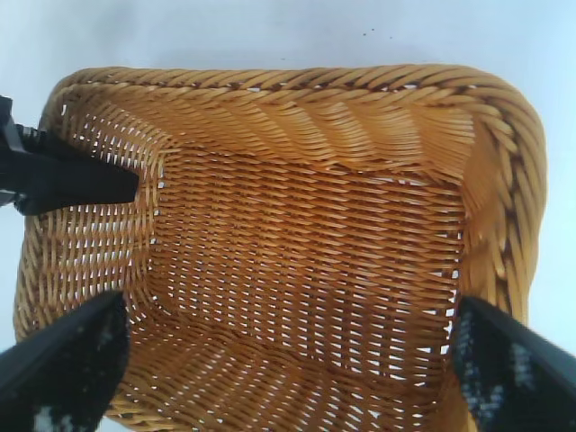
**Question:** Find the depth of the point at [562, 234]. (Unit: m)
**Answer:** The point at [562, 234] appears at a camera distance of 0.253 meters.

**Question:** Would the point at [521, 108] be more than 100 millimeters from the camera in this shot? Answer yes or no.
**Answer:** yes

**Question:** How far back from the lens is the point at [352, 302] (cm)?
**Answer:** The estimated depth of the point at [352, 302] from the camera is 29.6 centimeters.

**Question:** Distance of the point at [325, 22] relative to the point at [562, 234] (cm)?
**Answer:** The segment joining the point at [562, 234] and the point at [325, 22] has a length of 20.8 centimeters.

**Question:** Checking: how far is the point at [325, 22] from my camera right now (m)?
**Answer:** Seen from the camera, the point at [325, 22] lies at a depth of 0.331 meters.

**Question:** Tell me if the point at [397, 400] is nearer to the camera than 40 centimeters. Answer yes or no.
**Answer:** yes

